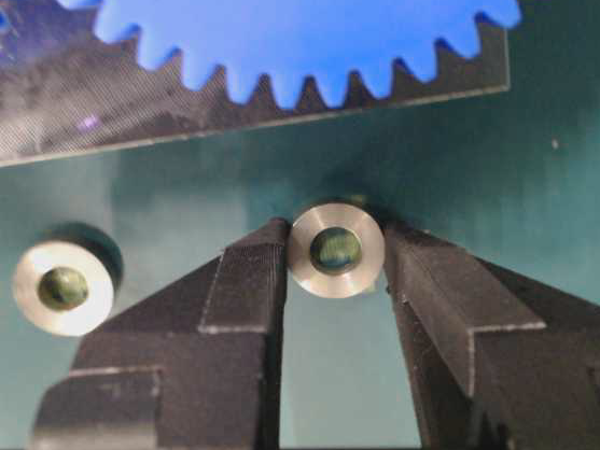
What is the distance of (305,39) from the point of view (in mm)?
94

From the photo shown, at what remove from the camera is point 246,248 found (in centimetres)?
13.6

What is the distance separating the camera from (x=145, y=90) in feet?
0.447

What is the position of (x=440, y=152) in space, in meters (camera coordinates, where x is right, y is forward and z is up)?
(0.032, 0.162, 0.017)

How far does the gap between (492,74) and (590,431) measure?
0.280 ft

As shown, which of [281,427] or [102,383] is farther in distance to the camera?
[281,427]

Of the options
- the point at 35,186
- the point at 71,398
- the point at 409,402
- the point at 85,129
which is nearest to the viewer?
the point at 71,398

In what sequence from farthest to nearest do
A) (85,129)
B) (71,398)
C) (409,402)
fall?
(409,402)
(85,129)
(71,398)

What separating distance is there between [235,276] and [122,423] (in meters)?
0.046

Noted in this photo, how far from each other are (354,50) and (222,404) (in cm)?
5.0

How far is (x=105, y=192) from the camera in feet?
0.529

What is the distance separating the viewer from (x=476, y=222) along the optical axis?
16.8 centimetres

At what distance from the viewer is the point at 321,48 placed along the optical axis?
3.73 inches

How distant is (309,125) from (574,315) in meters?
0.079

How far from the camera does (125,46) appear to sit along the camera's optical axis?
0.133 meters

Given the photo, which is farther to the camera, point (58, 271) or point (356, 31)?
point (58, 271)

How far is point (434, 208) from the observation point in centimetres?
16.7

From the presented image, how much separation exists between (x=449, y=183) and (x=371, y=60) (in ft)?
0.245

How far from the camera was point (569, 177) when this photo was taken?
0.166m

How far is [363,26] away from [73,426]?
2.40 inches

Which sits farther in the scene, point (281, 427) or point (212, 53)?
point (281, 427)

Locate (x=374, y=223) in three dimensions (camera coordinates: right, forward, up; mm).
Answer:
(18, 167, 0)

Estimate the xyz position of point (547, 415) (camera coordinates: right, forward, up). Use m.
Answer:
(0.027, 0.076, -0.020)
